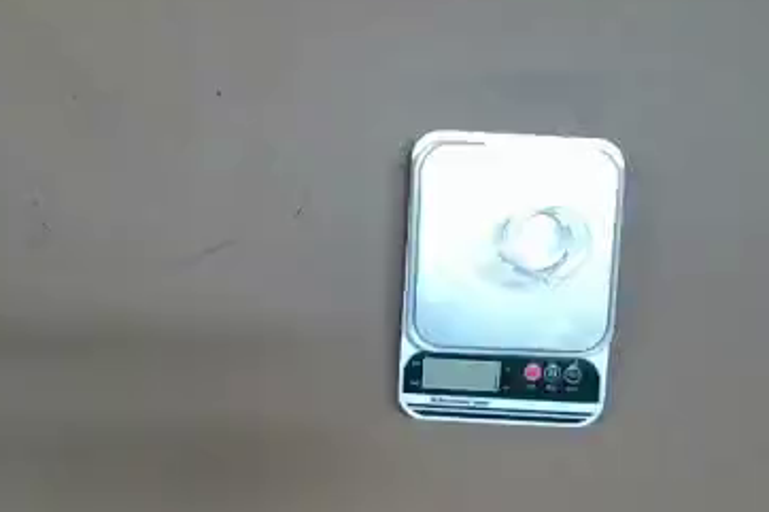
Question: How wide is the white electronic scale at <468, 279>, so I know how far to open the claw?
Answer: 14.6 centimeters

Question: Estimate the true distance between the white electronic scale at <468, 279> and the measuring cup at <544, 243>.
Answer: 5.8 centimeters

